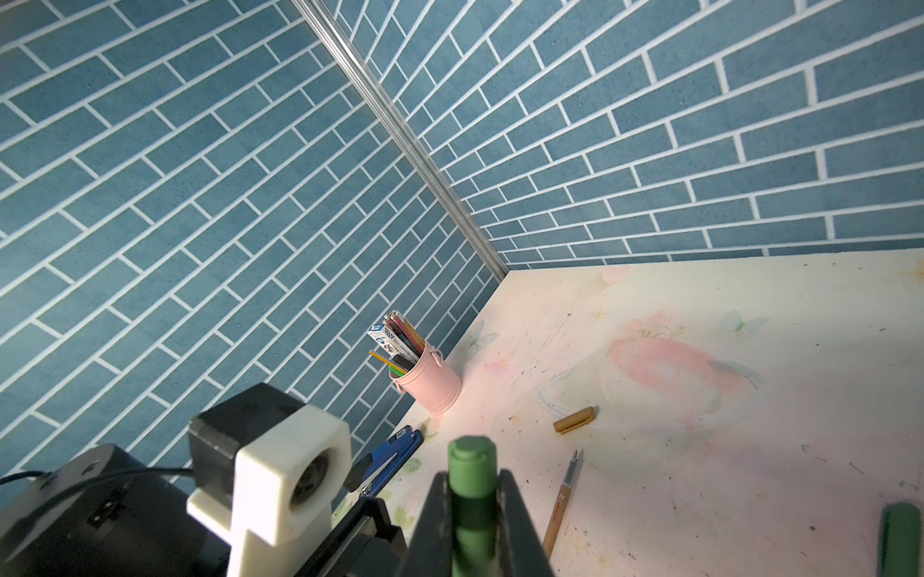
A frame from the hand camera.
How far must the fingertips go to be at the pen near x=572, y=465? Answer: 36.8 cm
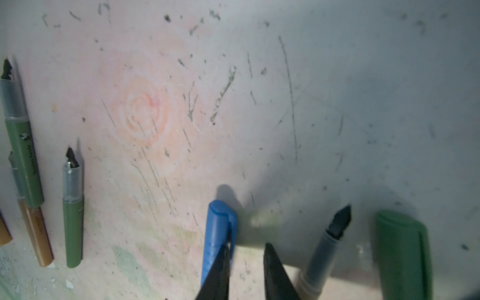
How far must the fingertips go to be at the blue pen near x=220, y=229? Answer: 1.8 cm
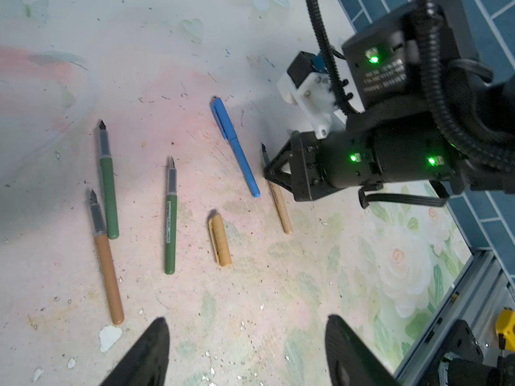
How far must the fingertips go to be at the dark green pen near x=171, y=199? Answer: 20.5 cm
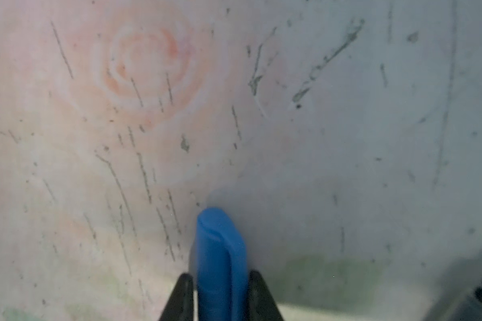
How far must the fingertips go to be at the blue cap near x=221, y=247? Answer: 1.9 cm
